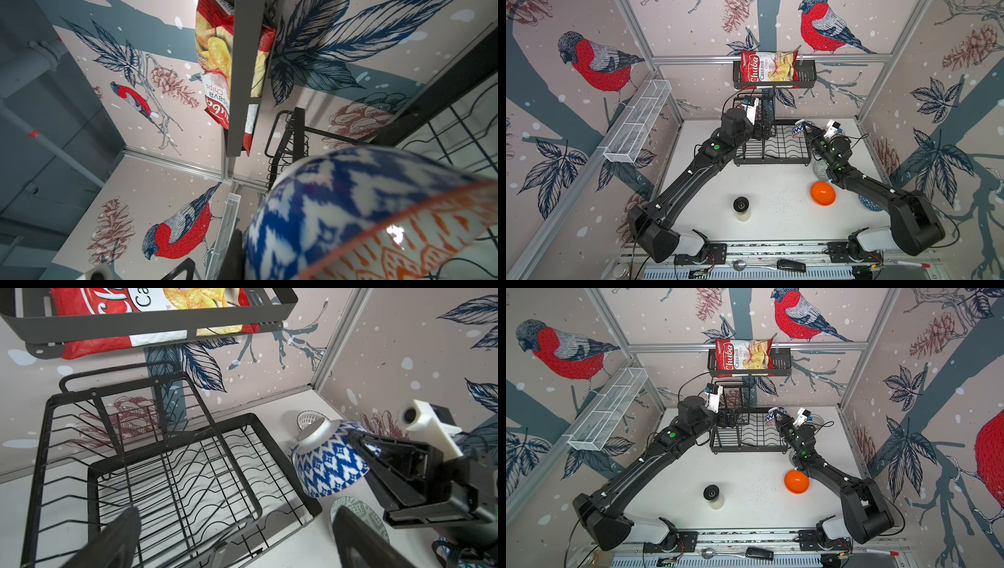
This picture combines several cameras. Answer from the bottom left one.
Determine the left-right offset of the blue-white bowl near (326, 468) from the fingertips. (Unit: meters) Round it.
0.11 meters right
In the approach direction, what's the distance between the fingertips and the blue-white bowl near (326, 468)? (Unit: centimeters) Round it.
Roughly 11 centimeters
